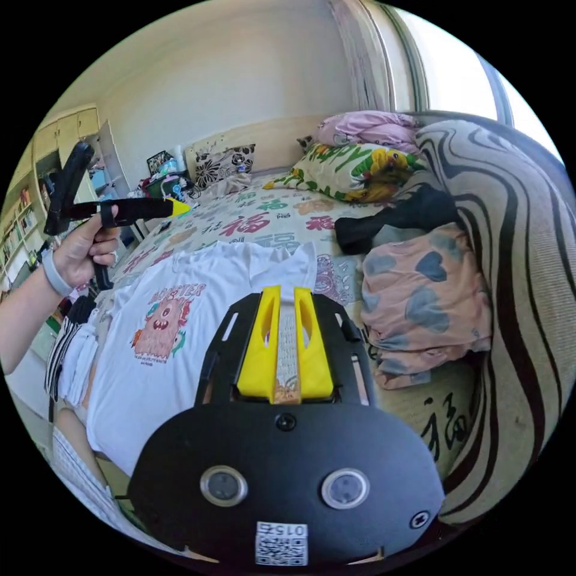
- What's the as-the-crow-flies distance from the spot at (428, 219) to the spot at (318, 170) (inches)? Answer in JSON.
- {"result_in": 27.7}
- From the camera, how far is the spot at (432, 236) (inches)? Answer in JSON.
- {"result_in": 8.9}
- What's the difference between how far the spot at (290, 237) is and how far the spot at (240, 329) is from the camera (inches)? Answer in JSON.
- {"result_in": 16.3}
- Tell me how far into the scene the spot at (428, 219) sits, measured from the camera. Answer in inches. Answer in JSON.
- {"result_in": 11.8}
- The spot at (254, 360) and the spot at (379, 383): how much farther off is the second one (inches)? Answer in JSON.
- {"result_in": 5.5}
